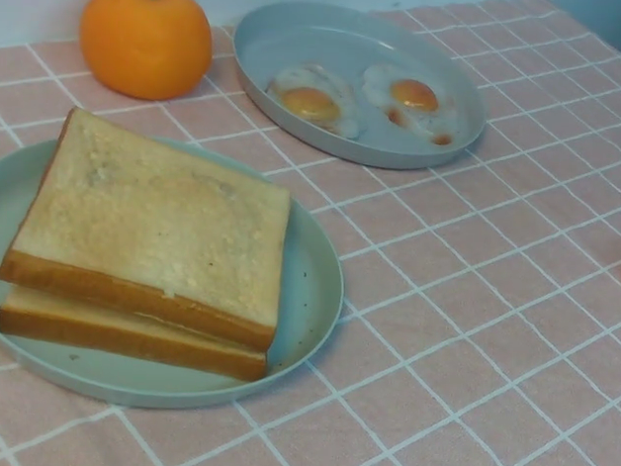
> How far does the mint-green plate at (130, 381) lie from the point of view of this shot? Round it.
~0.43 m.
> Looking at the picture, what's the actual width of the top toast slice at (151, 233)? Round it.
~0.12 m.
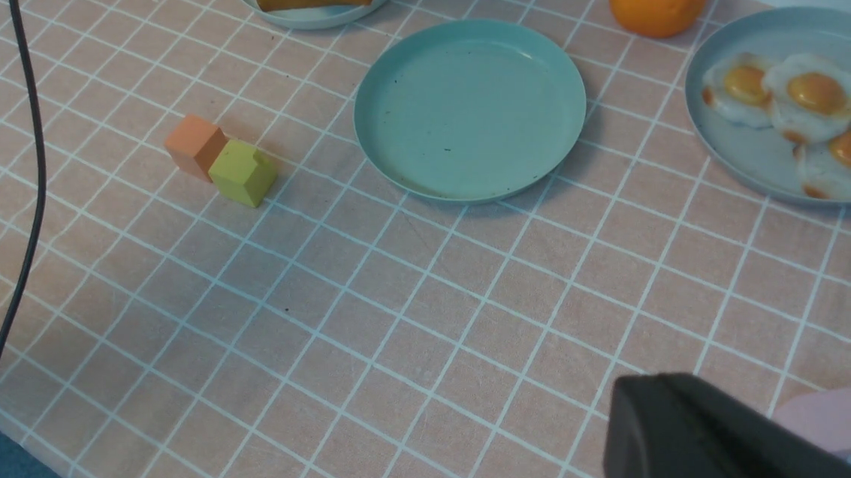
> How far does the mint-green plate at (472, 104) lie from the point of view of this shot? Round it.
~0.58 m.
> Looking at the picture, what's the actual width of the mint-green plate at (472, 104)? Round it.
~0.19 m.
